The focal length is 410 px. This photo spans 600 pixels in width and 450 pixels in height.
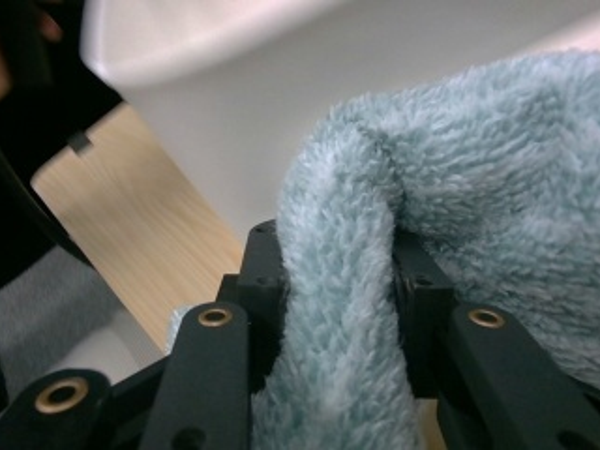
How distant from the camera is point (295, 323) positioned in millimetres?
76

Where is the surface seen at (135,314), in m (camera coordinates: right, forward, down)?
(-0.102, 0.250, 0.055)

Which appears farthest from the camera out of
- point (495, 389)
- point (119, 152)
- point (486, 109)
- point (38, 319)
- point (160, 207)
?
point (38, 319)

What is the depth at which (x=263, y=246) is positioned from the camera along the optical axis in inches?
3.53

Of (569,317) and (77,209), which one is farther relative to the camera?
(77,209)

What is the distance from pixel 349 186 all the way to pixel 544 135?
3.7cm

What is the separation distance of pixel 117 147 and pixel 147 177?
8.7 centimetres

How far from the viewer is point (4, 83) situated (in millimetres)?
260

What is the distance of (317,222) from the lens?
8.0 cm

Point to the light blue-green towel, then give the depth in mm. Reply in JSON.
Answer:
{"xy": [473, 188], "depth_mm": 81}

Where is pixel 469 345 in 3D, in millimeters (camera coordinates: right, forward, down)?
(26, 63, 19)

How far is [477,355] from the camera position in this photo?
0.200 feet

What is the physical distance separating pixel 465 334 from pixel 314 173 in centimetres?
4.1

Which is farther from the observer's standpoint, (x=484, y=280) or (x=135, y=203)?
(x=135, y=203)

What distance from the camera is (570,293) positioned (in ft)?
0.268

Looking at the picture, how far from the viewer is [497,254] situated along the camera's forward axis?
0.286 ft

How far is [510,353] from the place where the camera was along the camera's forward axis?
61 mm
